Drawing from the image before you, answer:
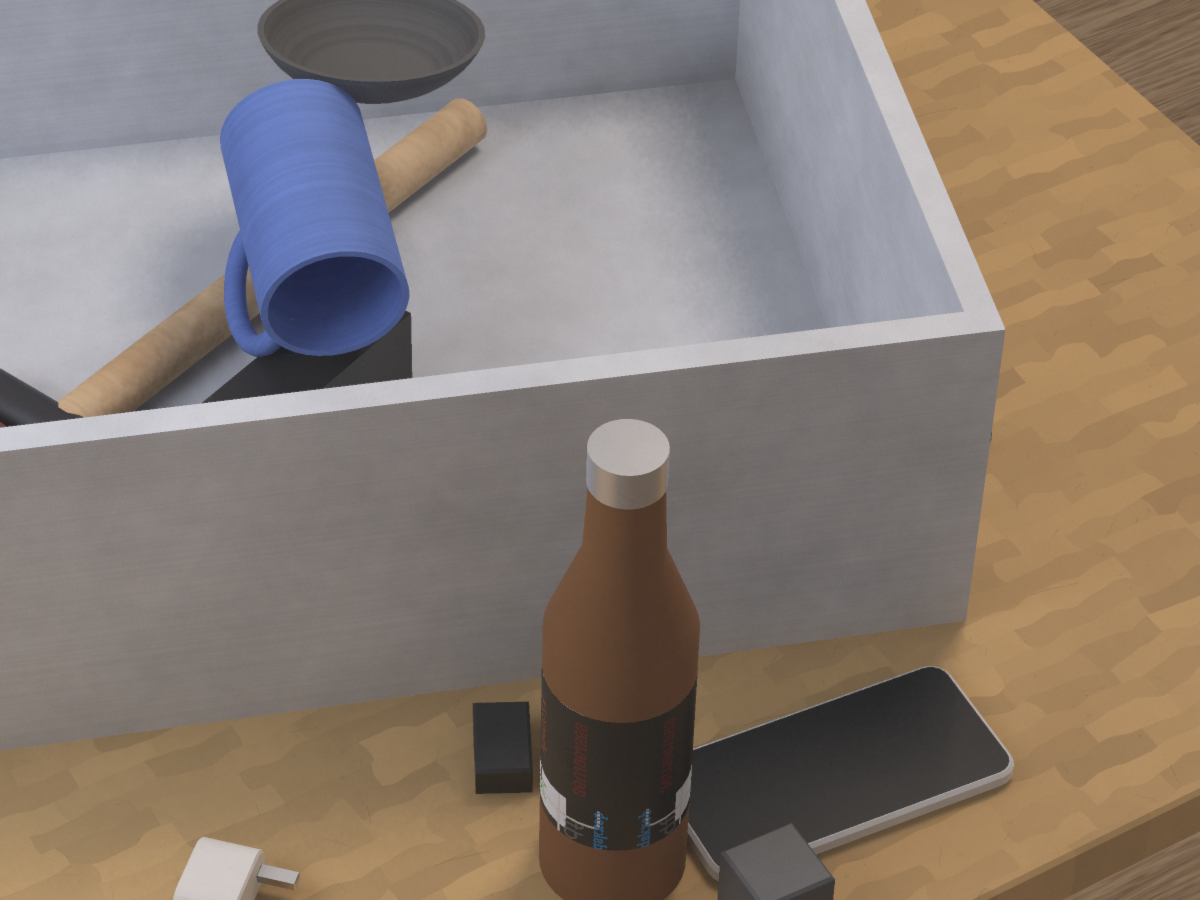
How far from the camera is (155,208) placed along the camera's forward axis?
5.736 ft

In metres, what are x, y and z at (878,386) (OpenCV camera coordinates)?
(0.113, -0.026, 1.455)

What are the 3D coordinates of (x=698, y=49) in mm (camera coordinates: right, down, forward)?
(50, -202, 1815)

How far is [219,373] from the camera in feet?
5.459

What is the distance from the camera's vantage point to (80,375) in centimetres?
166.1

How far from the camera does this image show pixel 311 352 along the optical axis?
5.170 feet

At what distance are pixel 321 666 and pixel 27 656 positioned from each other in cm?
12.3

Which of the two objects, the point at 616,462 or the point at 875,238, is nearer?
the point at 616,462

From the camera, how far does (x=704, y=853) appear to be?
1.457m

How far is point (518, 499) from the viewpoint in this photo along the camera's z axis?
145.7 centimetres

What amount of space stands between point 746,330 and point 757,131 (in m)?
0.146

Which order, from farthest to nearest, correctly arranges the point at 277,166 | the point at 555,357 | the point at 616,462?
the point at 555,357, the point at 277,166, the point at 616,462

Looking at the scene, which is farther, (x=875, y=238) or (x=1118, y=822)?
(x=875, y=238)

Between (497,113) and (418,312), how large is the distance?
6.13 inches

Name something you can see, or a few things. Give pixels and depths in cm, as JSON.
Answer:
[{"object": "bowl", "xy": [373, 44], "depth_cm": 168.1}, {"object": "bottle", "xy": [619, 686], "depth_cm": 134.8}]

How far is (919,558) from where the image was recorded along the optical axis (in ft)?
5.022

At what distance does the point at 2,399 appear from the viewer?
5.287ft

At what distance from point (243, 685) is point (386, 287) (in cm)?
19.7
